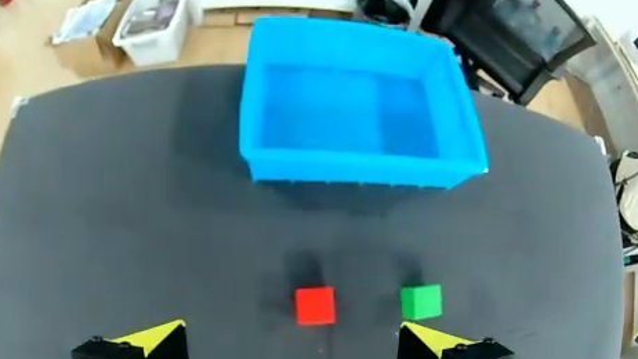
The width across the red cube works out to 3.2 centimeters.
The distance from the camera to the empty box is 30.6 centimeters.
The range from the camera to the red cube is 23.4 centimeters.
